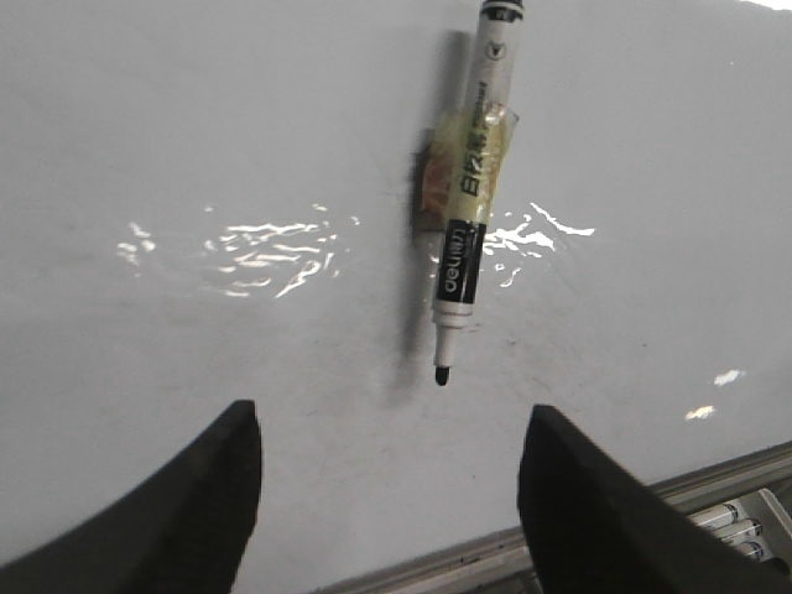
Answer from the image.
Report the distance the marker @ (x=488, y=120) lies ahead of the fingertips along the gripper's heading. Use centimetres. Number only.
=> 11.9
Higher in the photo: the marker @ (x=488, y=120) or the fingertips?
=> The marker @ (x=488, y=120)
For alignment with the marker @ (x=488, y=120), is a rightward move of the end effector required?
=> Yes
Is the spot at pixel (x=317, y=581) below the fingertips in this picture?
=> Yes
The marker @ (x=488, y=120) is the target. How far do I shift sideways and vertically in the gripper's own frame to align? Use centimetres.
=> right 3.4, up 4.7
